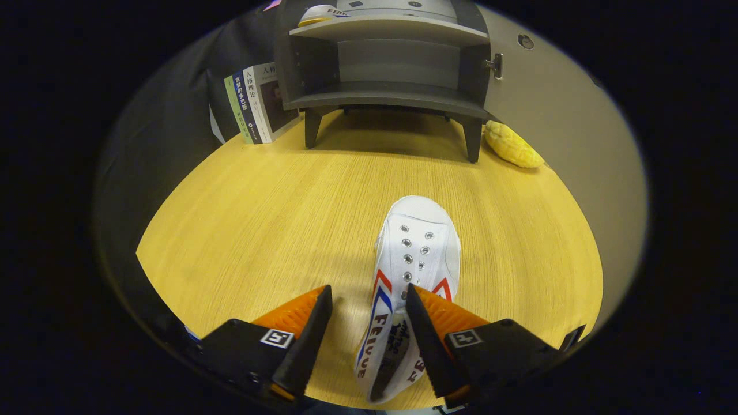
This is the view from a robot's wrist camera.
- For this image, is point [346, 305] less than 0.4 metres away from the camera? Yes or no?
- yes
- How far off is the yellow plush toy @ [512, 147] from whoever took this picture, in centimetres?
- 28.5 centimetres
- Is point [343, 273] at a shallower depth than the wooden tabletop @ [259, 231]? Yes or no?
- yes
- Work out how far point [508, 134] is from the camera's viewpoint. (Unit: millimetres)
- 285 millimetres
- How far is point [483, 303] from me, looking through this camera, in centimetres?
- 15.5 centimetres
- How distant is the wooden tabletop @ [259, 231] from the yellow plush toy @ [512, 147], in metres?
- 0.476 metres
